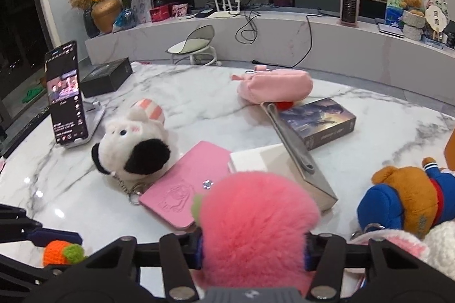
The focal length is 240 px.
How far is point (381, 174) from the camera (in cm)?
19.0
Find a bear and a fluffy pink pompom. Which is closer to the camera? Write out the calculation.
Bear: pixel (415, 197), depth: about 15.8 cm
Fluffy pink pompom: pixel (258, 214), depth: about 10.3 cm
Compare the depths: 10.3 < 15.8
Closer to the camera: fluffy pink pompom
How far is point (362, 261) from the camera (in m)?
0.084
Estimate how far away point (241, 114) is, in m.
0.346
